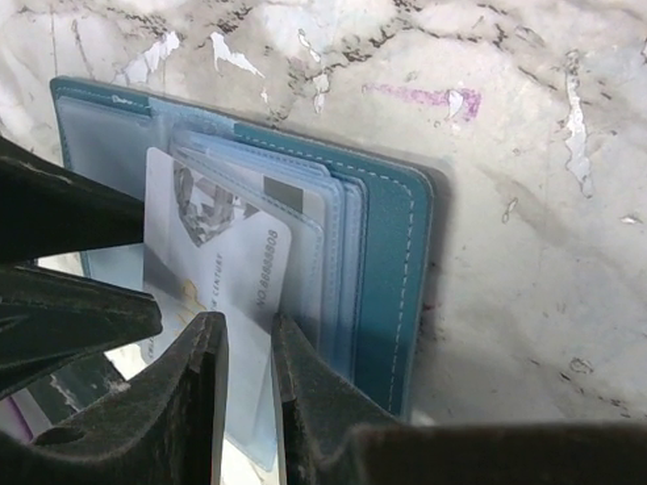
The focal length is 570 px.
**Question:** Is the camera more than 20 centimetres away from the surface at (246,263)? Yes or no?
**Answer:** No

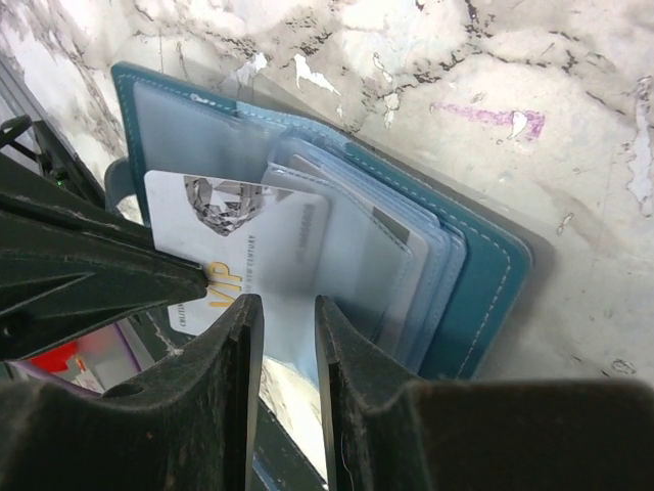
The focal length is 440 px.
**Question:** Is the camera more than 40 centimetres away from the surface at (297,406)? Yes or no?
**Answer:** No

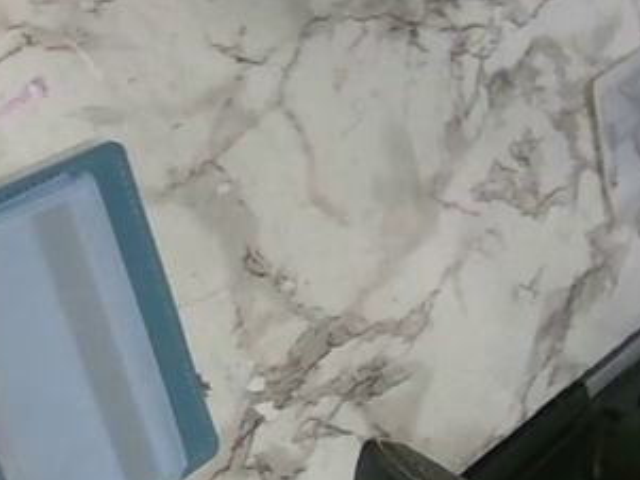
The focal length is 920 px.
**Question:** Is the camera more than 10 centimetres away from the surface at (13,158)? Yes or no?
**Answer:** Yes

